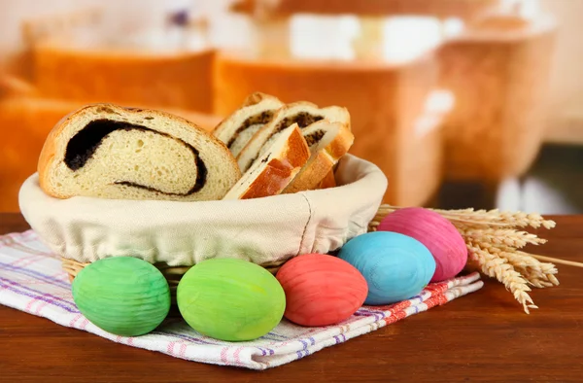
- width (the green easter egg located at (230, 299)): 4.4 centimeters
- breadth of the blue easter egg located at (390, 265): 4.5 centimeters
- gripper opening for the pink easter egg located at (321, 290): 4.0 centimeters
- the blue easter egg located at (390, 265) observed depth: 68.7 centimeters
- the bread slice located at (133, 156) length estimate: 12.2 centimeters
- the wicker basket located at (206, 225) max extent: 19.8 centimeters
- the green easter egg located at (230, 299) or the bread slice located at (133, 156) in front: the green easter egg
